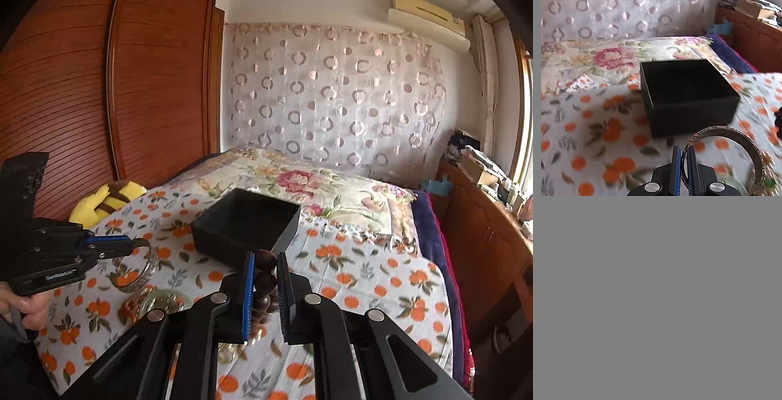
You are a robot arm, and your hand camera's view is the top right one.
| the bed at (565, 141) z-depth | 23.9 centimeters |
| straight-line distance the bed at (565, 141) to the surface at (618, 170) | 9.6 centimeters |
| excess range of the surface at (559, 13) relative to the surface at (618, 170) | 142.1 centimeters |
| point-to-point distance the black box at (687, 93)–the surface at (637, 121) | 11.5 centimeters |
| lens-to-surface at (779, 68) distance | 133.5 centimeters |
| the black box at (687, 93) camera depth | 34.3 centimeters |
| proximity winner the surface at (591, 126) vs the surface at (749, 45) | the surface at (591, 126) |
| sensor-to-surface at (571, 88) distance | 73.2 centimeters |
